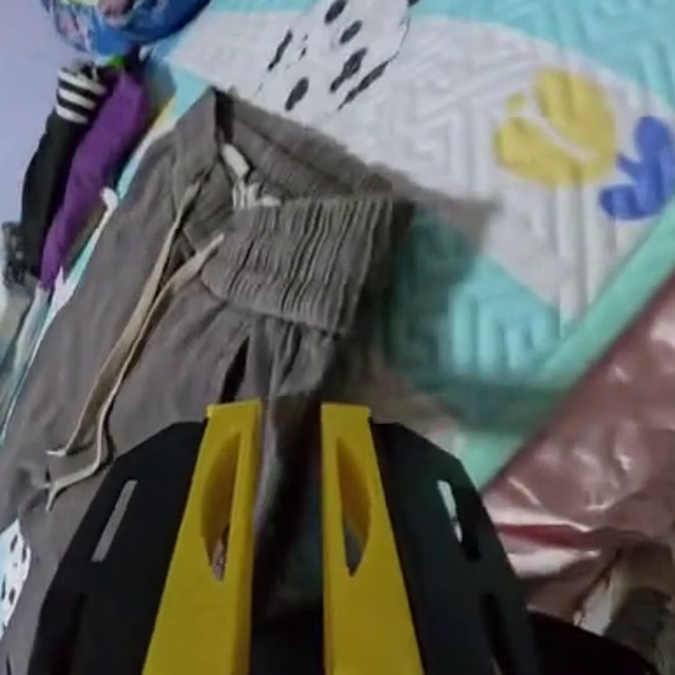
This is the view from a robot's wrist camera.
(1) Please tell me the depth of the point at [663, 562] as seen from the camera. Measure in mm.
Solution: 434
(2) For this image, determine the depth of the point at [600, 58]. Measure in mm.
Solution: 164
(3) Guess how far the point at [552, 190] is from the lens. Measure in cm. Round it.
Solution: 17
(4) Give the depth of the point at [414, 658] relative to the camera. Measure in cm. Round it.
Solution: 6
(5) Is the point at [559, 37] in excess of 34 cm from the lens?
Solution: no
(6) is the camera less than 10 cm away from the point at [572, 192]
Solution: no
